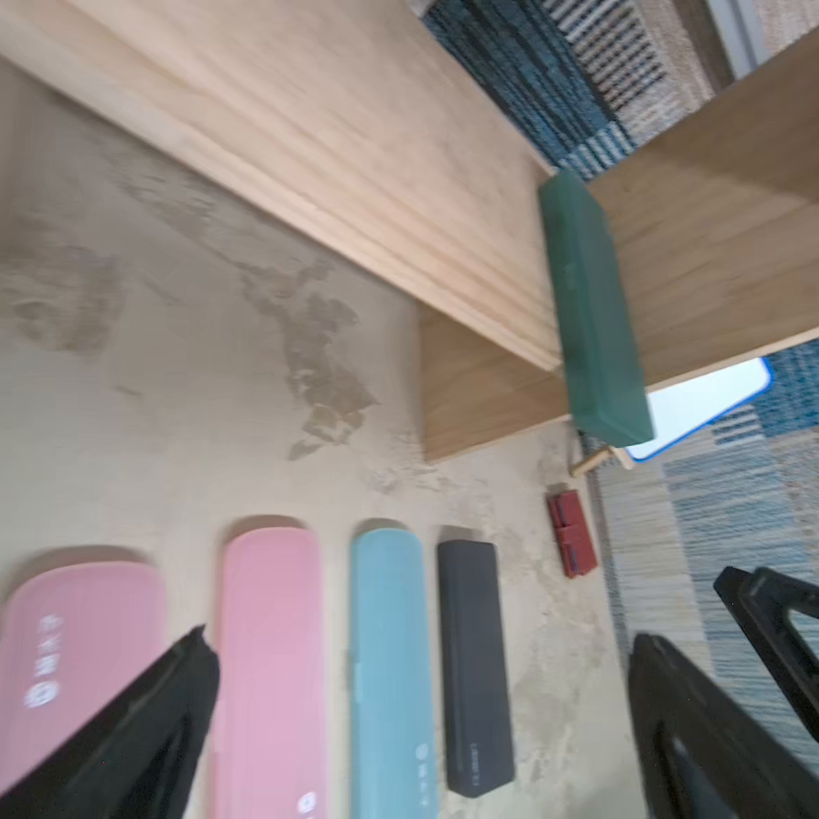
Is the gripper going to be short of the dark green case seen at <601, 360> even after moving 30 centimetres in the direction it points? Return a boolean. false
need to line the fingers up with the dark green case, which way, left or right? right
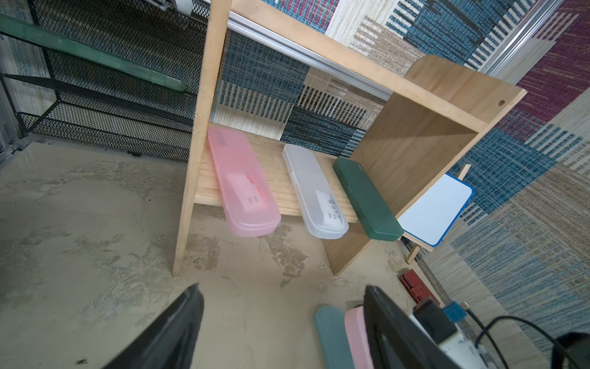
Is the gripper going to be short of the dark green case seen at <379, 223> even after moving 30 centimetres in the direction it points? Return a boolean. false
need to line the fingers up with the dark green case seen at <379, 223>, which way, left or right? right
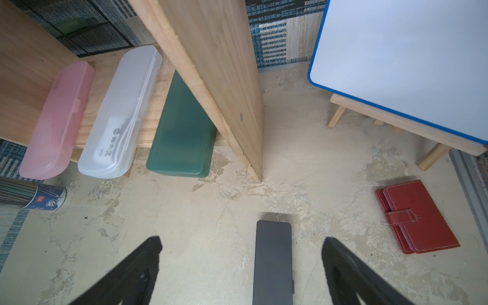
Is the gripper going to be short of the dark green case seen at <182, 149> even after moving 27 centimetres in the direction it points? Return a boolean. false
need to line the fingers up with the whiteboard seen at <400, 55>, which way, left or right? right
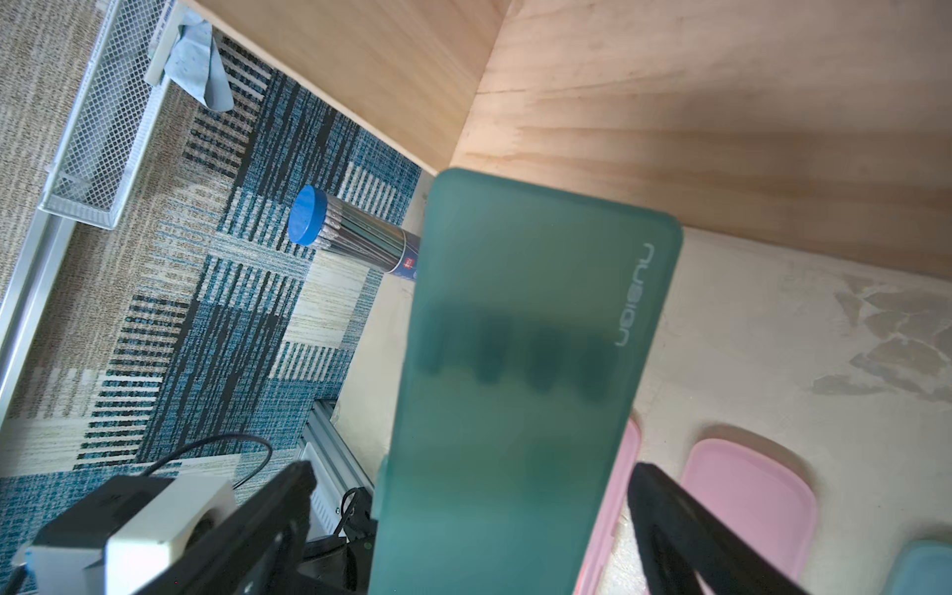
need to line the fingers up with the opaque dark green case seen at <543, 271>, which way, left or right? right
